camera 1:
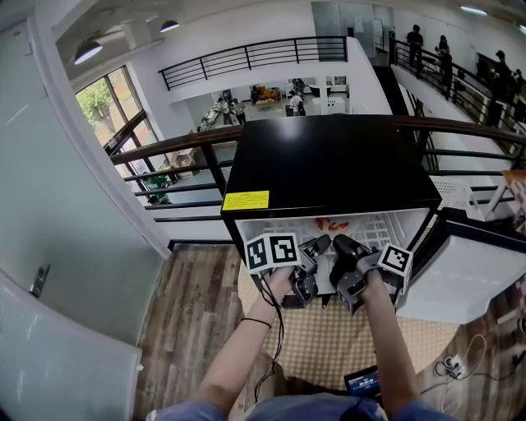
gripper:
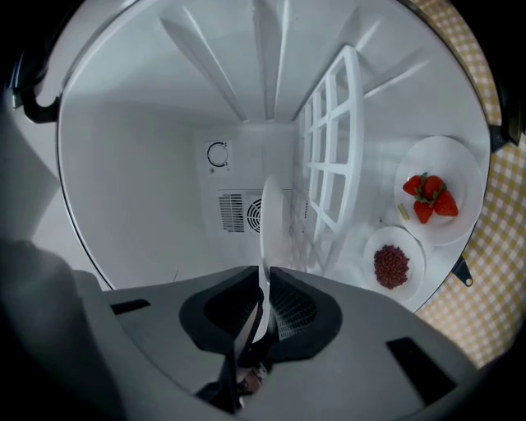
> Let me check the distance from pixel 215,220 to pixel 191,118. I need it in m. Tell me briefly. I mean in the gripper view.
Best guess: 0.196 metres.
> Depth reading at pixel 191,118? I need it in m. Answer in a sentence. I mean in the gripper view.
The depth is 0.137 metres.
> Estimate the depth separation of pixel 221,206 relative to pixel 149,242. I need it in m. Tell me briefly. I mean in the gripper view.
0.134 metres, approximately.
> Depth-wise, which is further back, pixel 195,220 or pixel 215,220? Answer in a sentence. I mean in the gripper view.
Pixel 215,220 sits farther back.
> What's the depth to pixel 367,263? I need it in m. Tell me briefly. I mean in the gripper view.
Roughly 0.222 metres.
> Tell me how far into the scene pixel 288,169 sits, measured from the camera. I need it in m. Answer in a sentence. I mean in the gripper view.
It's about 0.216 metres away.
